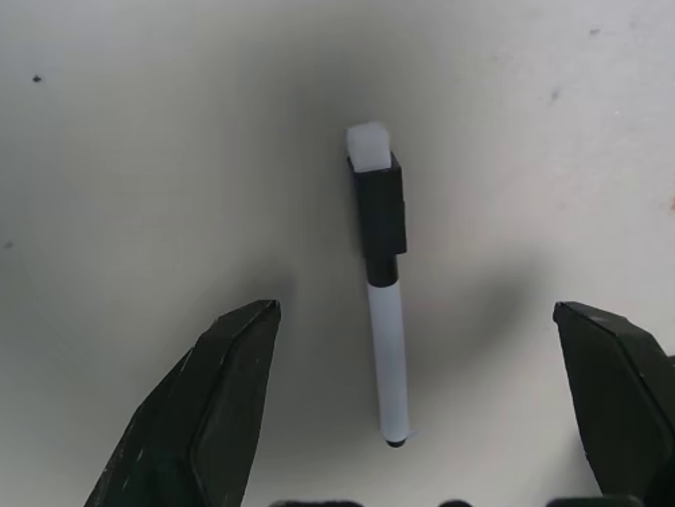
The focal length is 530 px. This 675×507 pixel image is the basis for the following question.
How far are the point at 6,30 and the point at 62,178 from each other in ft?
0.101

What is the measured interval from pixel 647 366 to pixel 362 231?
6.8 cm

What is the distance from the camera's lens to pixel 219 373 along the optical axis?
0.094 m

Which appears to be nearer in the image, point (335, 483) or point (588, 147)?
point (588, 147)

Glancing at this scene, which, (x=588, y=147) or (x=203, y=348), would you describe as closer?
(x=203, y=348)

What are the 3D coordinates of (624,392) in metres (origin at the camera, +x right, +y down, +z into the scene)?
(0.050, 0.024, 0.088)

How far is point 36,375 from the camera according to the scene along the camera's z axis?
0.151 meters

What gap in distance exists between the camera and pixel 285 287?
145 mm

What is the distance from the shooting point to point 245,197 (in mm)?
130

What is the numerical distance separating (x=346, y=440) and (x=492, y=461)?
61mm

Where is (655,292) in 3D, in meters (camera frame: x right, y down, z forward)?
(0.100, 0.012, 0.161)

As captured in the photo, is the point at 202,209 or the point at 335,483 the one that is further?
the point at 335,483

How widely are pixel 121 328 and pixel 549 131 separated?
0.123 metres

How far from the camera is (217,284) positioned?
14.2 cm

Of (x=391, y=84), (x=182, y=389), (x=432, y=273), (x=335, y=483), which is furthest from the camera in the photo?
(x=335, y=483)

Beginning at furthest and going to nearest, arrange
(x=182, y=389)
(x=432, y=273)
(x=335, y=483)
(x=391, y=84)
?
1. (x=335, y=483)
2. (x=432, y=273)
3. (x=391, y=84)
4. (x=182, y=389)

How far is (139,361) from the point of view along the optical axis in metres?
0.153

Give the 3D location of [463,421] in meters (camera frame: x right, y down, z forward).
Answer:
(0.044, 0.059, 0.183)

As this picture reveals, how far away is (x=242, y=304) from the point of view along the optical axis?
146 millimetres

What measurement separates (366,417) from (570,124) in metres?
0.110

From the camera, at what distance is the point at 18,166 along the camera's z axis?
0.395 feet

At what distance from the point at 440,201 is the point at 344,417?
0.269ft

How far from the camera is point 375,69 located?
0.118m
